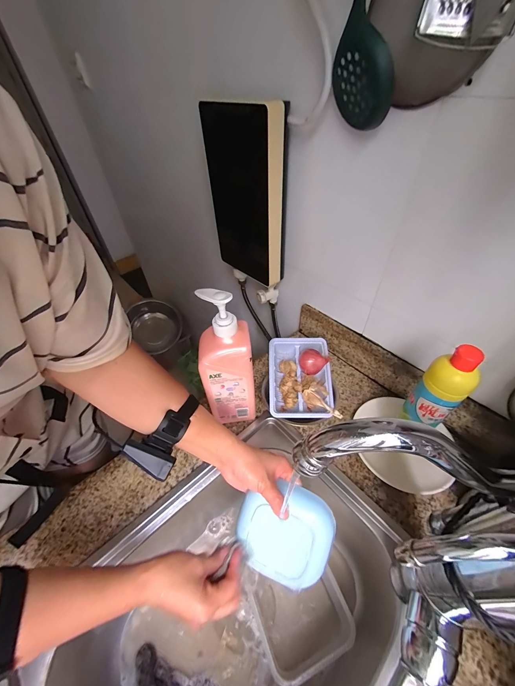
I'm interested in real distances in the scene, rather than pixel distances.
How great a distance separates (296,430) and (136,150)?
1.259m

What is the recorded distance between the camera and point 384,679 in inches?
11.91

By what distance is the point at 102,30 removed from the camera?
833 millimetres

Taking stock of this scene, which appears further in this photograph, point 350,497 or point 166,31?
point 166,31

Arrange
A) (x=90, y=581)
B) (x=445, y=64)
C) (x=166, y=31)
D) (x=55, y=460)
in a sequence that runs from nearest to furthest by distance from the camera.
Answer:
(x=445, y=64) < (x=90, y=581) < (x=55, y=460) < (x=166, y=31)

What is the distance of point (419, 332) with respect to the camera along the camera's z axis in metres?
0.486

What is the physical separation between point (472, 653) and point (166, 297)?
1589mm

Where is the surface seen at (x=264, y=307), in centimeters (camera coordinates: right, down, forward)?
(1.9, -10.4, 76.4)

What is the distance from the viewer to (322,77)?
0.369 m

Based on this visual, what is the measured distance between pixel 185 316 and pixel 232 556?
1.238m

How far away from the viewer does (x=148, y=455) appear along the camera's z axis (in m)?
0.347

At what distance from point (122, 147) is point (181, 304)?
0.730 m

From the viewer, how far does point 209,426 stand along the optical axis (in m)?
0.376

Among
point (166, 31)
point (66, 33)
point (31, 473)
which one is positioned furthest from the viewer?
point (66, 33)

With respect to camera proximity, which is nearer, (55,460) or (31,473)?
(31,473)

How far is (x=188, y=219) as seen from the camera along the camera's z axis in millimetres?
1181

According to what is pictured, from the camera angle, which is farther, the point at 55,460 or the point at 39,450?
the point at 55,460

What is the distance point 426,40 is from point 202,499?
2.430 ft

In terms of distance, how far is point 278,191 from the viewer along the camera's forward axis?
481 mm

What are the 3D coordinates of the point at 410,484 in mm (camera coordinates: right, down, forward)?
(244, 225, 420)

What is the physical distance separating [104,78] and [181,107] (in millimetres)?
344

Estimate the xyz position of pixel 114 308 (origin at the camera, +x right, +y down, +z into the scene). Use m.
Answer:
(-0.170, -0.041, 0.313)

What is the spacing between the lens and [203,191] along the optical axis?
40.62 inches
